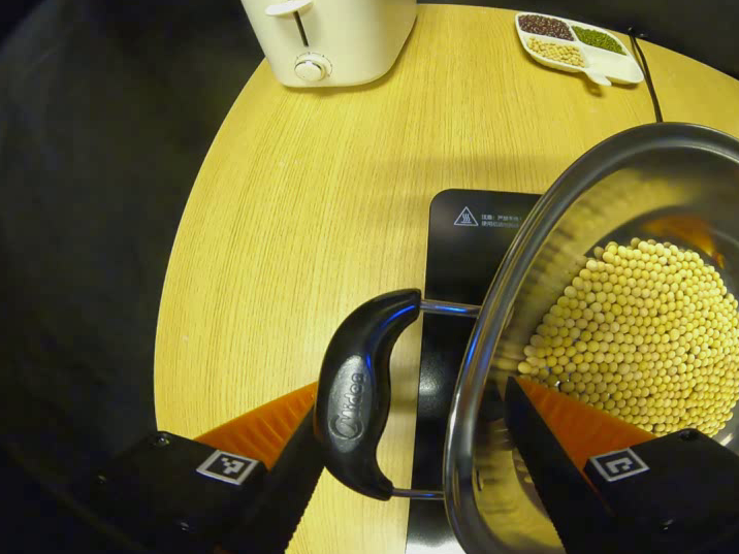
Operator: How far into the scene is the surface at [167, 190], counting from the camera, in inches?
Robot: 10.8 inches.
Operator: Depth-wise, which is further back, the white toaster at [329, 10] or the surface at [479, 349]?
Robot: The white toaster at [329, 10].
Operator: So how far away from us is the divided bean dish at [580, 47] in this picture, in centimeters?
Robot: 22.9 centimeters.
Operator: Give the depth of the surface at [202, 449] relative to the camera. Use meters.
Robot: 0.078 meters.
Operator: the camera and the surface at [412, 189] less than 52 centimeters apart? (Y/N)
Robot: Y.
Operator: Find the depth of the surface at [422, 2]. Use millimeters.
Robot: 314 millimeters.
